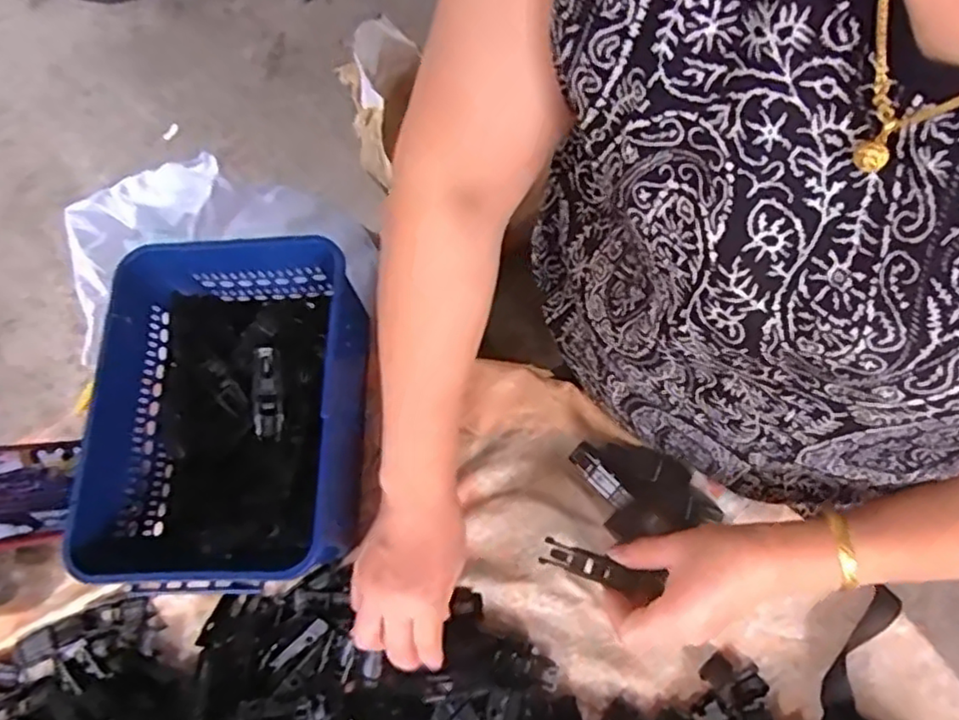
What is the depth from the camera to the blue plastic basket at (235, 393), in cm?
51.3
